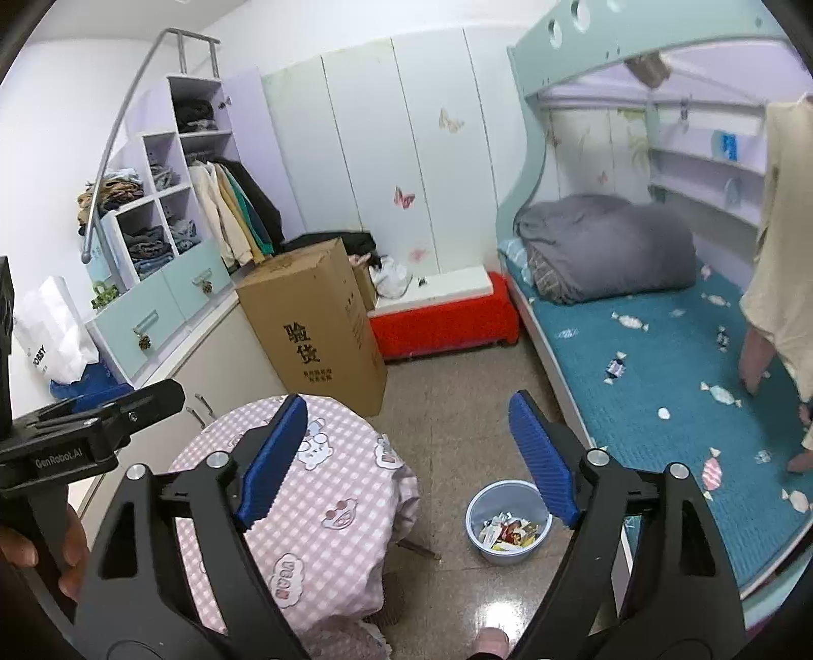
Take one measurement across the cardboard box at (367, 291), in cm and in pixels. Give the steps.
Physical size ≈ 25.0 cm
Edge pixels: (359, 265), (373, 309)
Size in the image = sqrt((373 - 359)^2 + (309 - 265)^2) = 46 px
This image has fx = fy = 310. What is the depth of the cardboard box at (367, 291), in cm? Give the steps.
Depth = focal length * physical size / size in the image = 310 * 25.0 / 46 = 168.5 cm
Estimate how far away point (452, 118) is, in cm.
146.2
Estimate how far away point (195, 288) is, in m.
1.10
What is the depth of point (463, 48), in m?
1.24
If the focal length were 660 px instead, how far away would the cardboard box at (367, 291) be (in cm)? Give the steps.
Depth = focal length * physical size / size in the image = 660 * 25.0 / 46 = 358.7 cm
